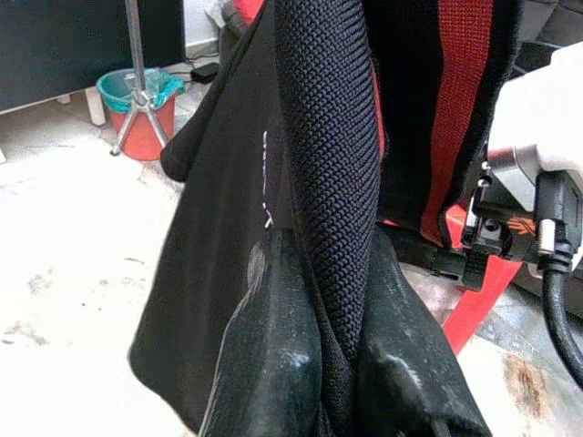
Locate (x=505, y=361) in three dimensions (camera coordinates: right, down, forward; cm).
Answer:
(59.0, 40.0, 102.4)

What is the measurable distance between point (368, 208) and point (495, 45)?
1.75 inches

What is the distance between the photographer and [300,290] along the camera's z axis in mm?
64

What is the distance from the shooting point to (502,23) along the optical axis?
0.232 ft

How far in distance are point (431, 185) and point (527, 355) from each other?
47.37 inches

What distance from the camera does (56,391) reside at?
0.772 meters

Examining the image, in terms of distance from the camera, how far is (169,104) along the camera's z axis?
1273mm

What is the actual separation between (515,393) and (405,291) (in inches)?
45.08

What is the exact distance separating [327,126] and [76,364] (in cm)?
95.8

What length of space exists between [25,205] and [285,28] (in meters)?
1.329

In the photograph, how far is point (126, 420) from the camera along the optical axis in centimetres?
75.3

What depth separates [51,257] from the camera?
3.278ft

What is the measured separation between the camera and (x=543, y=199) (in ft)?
0.475

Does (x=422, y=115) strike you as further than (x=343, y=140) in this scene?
Yes

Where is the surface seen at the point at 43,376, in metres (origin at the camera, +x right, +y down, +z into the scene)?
(-0.537, 0.339, 0.790)

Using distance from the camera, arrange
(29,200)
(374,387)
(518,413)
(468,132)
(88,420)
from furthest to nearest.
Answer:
(29,200), (518,413), (88,420), (468,132), (374,387)

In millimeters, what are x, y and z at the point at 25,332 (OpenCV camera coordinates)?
(-618, 263, 850)

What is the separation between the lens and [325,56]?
61mm

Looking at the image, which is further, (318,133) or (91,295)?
(91,295)

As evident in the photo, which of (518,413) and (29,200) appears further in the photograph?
(29,200)

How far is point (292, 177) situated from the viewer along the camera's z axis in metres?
0.065

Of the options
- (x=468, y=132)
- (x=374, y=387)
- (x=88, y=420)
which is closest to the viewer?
(x=374, y=387)

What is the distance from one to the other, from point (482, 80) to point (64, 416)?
36.92 inches
